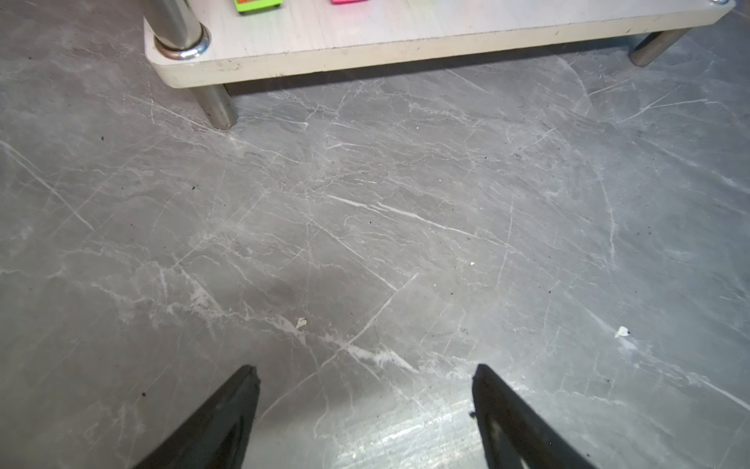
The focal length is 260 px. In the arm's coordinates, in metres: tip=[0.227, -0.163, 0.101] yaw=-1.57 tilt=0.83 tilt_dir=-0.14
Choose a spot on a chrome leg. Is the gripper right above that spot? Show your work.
Chrome leg: at (657, 41)
Where the gripper would land: (348, 357)
Offset right in the picture: about 0.327 m
Offset up in the picture: about 0.289 m
Picture right, in the arm's axes = (cos(yaw), sin(yaw)) = (cos(-1.57), sin(-1.57)) = (0.001, -1.000)
Picture up, in the arm's axes = (-sin(yaw), cos(yaw)) = (1.000, 0.001)
Move = offset right * picture right + offset up * picture up = 0.327 * (0.001, -1.000) + 0.289 * (1.000, 0.001) = (0.289, -0.327) m
Target = tip + move = (0.227, -0.163) + (0.289, -0.327) = (0.516, -0.490) m
Length of the move = sqrt(0.289^2 + (-0.327)^2) = 0.436 m
Lined up (within 0.02 m)? 0.436 >= 0.02, so no
